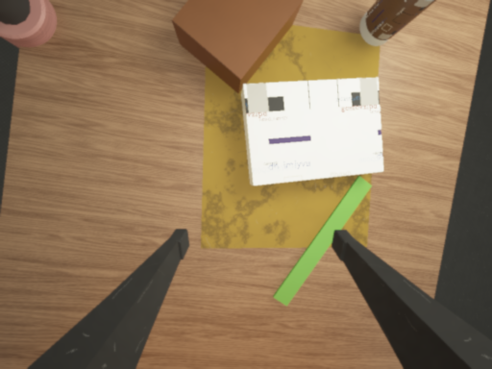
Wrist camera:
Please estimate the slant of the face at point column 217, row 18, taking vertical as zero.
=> 90°
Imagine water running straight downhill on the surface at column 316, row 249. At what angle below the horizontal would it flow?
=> 0°
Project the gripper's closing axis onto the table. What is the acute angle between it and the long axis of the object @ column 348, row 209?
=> 54°
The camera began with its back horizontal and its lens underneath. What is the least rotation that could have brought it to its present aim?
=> 7°
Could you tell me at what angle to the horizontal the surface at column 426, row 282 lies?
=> 0°
